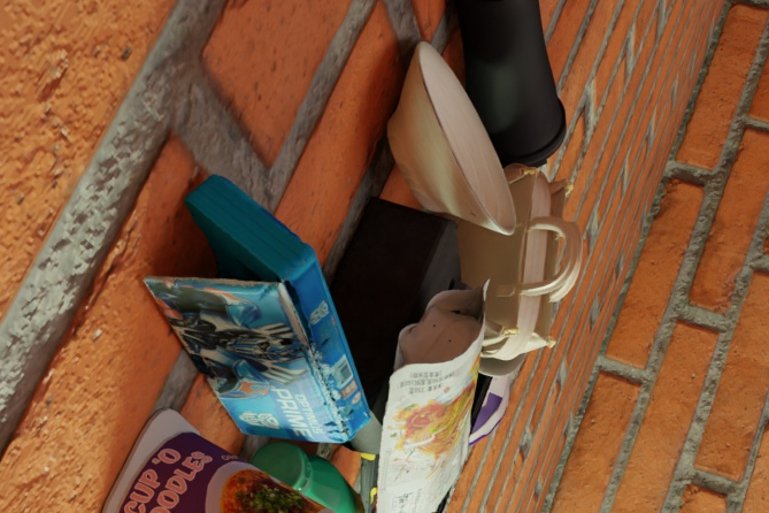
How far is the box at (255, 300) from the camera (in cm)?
70.2
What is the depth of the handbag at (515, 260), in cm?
103.2
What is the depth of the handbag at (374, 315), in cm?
95.6
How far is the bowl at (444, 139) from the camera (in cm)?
89.5
